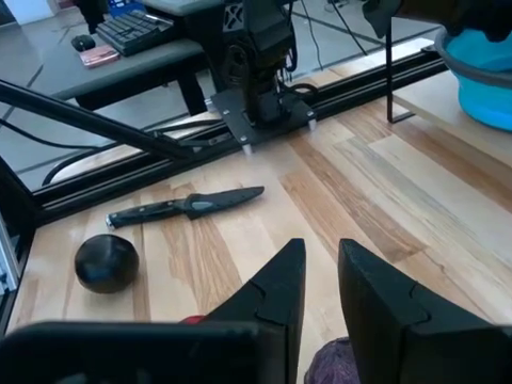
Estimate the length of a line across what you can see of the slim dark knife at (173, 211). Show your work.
True span ≈ 19.7 cm
Endpoints: (109, 226), (264, 190)
Apparent span = √((264 - 109)² + (226 - 190)²) = 159 px
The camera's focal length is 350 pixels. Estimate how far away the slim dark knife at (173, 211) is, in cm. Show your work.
Depth = focal length × true span / apparent span = 350 × 19.7 / 159 = 43.4 cm
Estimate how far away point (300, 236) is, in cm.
36.2
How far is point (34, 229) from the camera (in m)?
0.458
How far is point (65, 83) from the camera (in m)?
0.731
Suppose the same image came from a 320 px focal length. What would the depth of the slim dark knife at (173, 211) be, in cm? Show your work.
Depth = focal length × true span / apparent span = 320 × 19.7 / 159 = 39.6 cm
